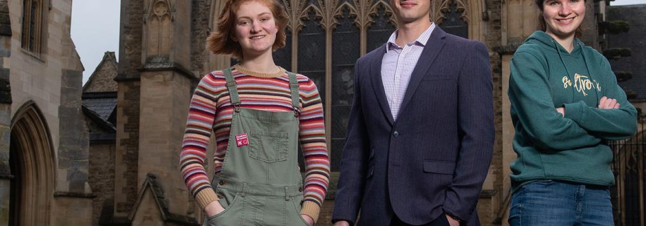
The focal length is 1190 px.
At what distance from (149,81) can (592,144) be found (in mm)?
18690

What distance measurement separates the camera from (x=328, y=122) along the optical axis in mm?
23124

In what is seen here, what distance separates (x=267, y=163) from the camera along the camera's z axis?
424 cm

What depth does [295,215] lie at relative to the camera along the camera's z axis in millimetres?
4231

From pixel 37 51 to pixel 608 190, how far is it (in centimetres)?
1668

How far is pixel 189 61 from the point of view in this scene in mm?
23295

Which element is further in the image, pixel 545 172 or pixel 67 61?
pixel 67 61

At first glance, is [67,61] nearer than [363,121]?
No

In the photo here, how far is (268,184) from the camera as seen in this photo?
13.8 ft

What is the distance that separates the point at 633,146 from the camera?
33121mm

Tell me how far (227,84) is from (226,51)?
0.92ft

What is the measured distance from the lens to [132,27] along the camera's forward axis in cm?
2360

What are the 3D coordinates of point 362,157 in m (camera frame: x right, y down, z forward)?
(0.14, 0.16, 4.25)

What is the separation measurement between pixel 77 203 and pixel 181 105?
3.29 meters

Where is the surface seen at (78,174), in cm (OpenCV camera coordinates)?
(-430, 107, 2064)

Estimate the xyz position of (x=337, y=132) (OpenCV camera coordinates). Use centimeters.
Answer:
(29, 37, 2320)

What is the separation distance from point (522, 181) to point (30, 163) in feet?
54.2

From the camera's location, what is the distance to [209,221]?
4.13 metres

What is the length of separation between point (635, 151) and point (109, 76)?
50.0 ft

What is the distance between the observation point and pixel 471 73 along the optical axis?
4167 millimetres
